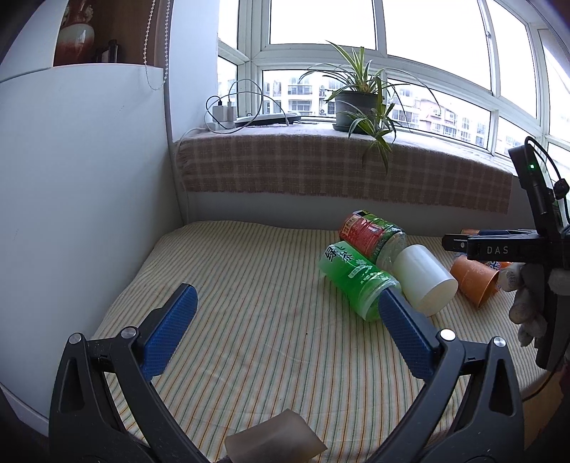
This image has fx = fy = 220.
Between the spot at (118, 180) and the striped cloth @ (249, 320), the distance is 33.9 centimeters.
The spot at (193, 380) lies at roughly 18.1 centimeters from the camera.
Out of the spot at (118, 180) and the striped cloth @ (249, 320), the one further from the camera is the spot at (118, 180).
